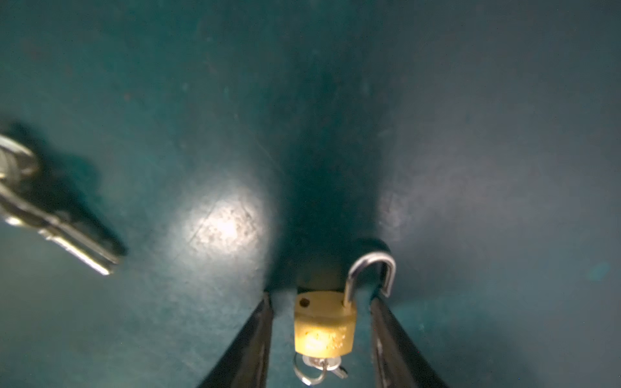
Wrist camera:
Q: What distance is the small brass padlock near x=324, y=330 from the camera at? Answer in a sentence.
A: It's roughly 8 centimeters from the lens.
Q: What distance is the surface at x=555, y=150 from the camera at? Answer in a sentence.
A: It's roughly 7 centimeters from the lens.
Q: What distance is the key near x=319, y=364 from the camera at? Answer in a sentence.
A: It's roughly 10 centimeters from the lens.
